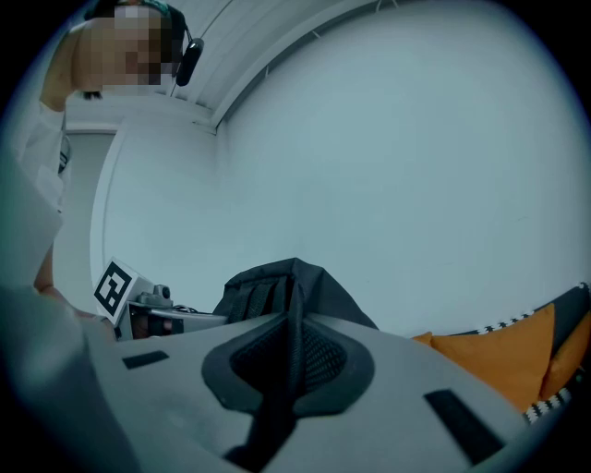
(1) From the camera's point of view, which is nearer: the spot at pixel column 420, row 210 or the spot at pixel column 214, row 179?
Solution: spot at pixel column 420, row 210
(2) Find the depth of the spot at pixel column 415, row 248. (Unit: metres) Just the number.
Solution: 0.40
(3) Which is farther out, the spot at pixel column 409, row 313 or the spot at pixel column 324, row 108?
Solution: spot at pixel column 324, row 108
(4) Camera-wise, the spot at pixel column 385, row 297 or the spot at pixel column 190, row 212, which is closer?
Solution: spot at pixel column 385, row 297
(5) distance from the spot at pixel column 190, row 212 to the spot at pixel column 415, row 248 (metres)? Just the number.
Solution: 1.33
